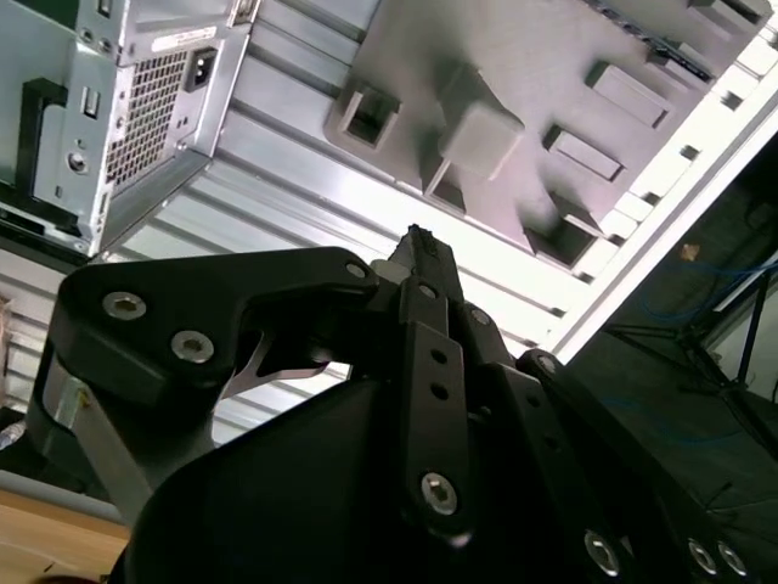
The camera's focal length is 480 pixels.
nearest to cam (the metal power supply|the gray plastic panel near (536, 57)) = The metal power supply.
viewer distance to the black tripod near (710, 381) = 1.137 meters.
